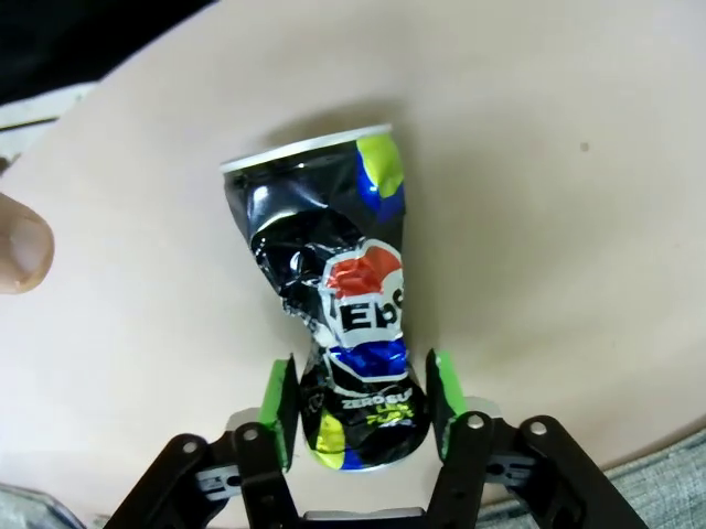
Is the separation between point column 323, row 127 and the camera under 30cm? yes
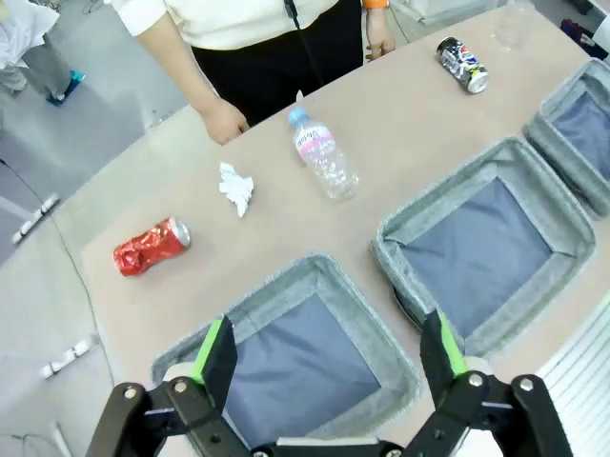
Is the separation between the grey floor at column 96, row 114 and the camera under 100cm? no
